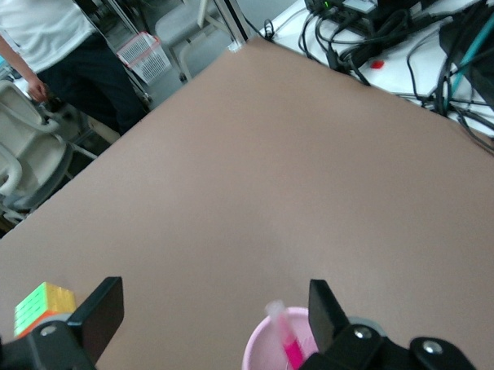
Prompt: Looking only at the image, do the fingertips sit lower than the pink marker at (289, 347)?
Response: no

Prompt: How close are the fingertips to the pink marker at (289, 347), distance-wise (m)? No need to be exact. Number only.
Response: 0.14

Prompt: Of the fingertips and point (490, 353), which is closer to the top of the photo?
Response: the fingertips

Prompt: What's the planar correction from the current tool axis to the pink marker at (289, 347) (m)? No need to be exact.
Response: right 0.06 / down 0.09

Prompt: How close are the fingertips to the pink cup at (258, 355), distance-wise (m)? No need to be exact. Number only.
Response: 0.15

